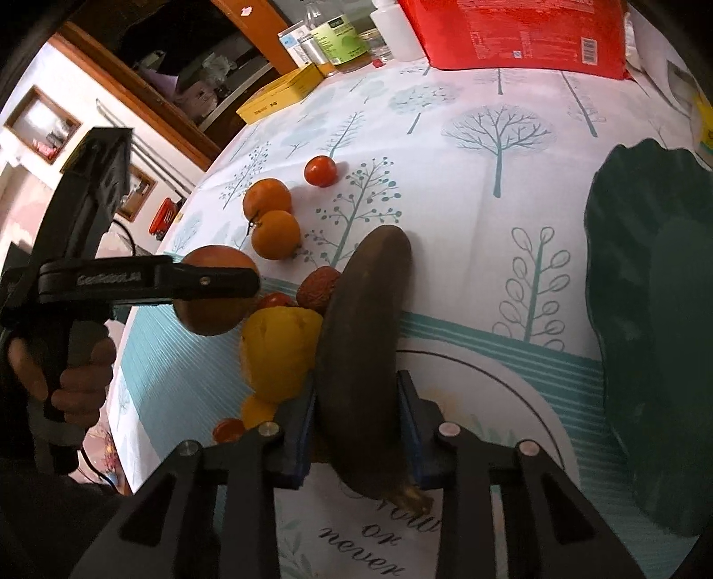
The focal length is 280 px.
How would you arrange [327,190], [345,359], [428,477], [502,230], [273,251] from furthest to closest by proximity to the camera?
[327,190]
[273,251]
[502,230]
[345,359]
[428,477]

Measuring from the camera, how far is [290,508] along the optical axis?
0.131 metres

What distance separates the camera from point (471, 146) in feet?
0.567

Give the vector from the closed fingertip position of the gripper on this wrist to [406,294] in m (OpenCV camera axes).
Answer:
(0.027, -0.044, 0.024)

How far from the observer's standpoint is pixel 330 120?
0.290 meters

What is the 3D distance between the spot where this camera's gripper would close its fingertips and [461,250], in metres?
0.093

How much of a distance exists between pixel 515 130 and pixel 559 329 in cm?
16.6

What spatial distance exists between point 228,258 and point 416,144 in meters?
0.177

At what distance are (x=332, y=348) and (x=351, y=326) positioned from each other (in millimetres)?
12

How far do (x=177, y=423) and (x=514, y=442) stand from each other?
282 millimetres

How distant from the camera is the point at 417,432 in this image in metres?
0.078

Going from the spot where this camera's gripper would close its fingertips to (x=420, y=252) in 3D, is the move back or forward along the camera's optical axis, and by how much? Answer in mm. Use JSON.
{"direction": "forward", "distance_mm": 30}

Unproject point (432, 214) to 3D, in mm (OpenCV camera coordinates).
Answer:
(49, -60, 166)

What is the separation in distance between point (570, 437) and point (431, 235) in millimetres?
138

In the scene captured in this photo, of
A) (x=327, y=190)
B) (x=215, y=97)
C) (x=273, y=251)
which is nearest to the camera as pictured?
(x=273, y=251)

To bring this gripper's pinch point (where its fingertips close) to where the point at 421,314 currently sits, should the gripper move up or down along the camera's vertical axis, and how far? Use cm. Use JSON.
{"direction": "up", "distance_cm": 3.2}

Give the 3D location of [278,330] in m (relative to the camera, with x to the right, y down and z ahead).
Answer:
(-0.037, 0.011, 0.124)

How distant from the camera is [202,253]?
0.521ft

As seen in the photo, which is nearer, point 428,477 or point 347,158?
point 428,477

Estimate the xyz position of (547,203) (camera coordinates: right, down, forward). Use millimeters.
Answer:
(118, -64, 130)

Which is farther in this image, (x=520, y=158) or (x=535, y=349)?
(x=520, y=158)

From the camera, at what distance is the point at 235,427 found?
0.143 meters

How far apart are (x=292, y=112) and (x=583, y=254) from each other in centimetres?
47.6

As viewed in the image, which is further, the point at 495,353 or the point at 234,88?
the point at 234,88

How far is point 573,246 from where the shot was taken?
0.115 metres

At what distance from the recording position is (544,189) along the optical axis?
0.134 meters

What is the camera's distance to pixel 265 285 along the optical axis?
0.702 ft
